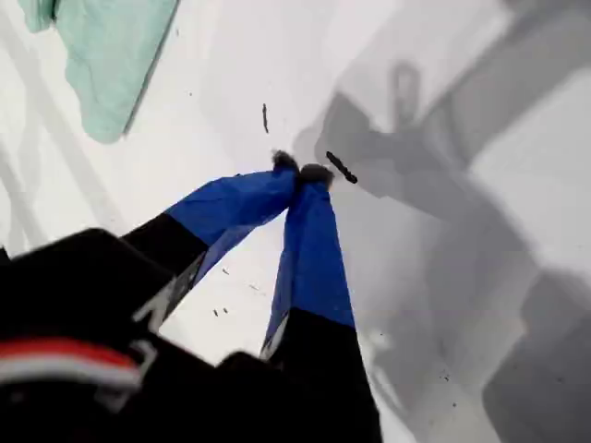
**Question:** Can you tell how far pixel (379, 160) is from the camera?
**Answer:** 0.151 m

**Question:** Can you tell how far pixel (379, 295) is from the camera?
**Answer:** 0.168 m

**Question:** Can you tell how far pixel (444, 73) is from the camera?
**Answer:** 0.129 m

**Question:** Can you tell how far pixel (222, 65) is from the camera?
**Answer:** 0.189 m

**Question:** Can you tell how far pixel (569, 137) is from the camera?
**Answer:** 0.114 m

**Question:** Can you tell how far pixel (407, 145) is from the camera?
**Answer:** 0.143 m

